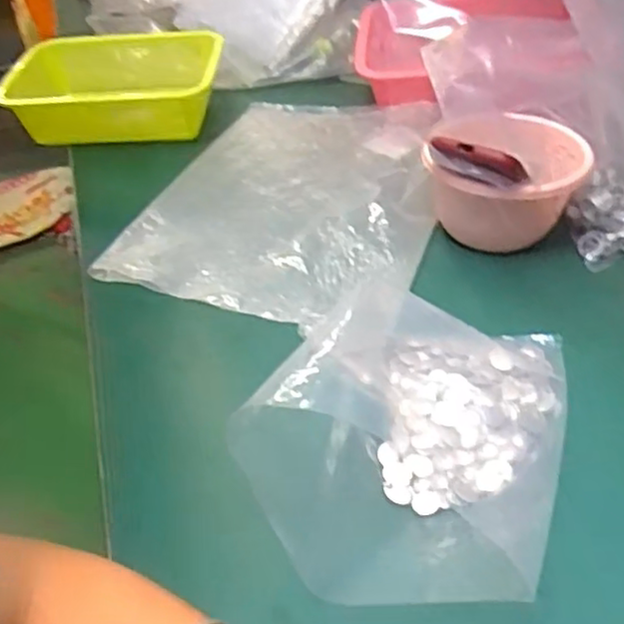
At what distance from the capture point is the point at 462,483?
0.454m

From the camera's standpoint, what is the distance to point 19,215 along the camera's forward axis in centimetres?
205.3

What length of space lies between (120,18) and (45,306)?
2.996 feet

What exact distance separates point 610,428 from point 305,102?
0.604m

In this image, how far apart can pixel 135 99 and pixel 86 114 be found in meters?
0.062

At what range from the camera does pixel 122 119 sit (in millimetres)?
852

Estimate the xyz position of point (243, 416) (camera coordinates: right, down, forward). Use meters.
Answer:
(-0.039, 0.060, 0.378)

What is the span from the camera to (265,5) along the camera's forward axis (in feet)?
3.203

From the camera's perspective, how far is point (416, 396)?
1.642 feet

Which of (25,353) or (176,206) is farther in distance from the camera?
(25,353)

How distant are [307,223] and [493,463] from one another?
350 millimetres

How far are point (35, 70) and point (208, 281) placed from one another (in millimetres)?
540

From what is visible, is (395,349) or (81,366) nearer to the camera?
(395,349)

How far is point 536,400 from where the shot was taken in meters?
0.506

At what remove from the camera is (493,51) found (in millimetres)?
743

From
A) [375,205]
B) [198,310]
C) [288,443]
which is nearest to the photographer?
[288,443]

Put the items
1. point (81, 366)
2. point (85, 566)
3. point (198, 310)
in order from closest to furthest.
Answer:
1. point (85, 566)
2. point (198, 310)
3. point (81, 366)

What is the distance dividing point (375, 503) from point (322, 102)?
25.35 inches

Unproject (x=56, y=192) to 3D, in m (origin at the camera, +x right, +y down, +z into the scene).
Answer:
(-0.801, -0.374, 2.091)

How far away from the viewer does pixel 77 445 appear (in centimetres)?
154.0

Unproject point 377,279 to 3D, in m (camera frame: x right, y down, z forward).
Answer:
(0.061, -0.030, 0.628)

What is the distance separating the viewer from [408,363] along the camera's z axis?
0.550 m

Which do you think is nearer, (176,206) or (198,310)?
(198,310)
